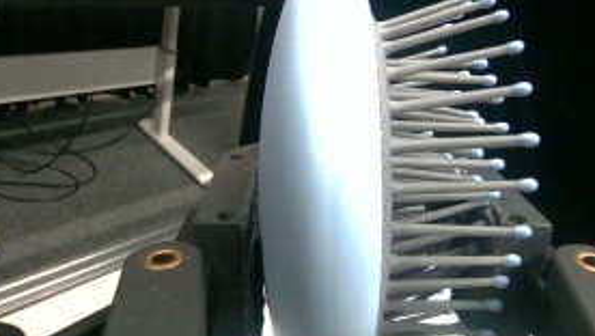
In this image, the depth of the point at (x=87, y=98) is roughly 6.6 feet.
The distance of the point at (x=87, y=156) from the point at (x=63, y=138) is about 0.5 feet.
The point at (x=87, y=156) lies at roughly 5.6 feet from the camera.
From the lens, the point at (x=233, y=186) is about 0.3 feet away.
